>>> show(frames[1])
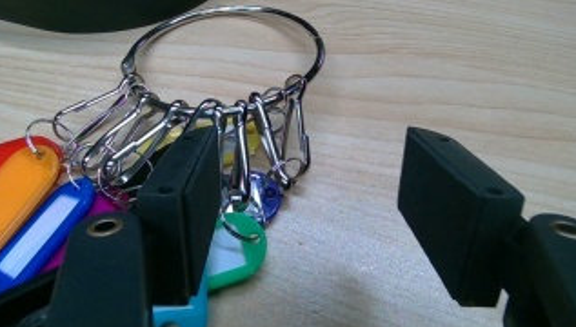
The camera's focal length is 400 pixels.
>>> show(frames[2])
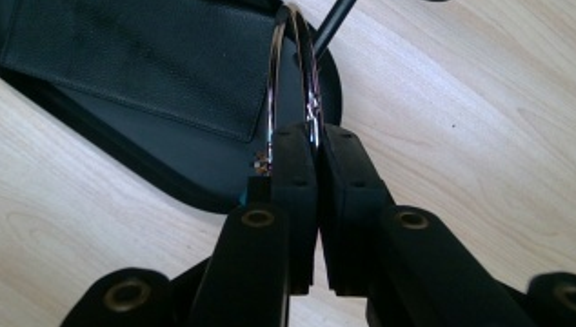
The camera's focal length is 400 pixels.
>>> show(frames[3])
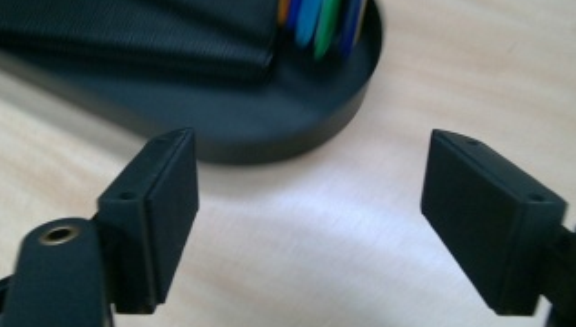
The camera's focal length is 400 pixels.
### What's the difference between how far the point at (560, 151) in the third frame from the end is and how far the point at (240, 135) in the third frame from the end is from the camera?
2.6 cm.

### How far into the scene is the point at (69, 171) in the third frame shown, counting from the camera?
18.9 cm.

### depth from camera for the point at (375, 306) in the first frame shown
12.3 cm.

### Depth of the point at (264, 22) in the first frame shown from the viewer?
19.7 cm.

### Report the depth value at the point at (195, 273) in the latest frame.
17.1 cm.

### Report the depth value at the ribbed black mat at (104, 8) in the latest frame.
21.3 cm.

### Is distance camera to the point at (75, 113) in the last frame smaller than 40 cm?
Yes.

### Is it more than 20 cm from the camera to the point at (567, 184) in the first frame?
No.

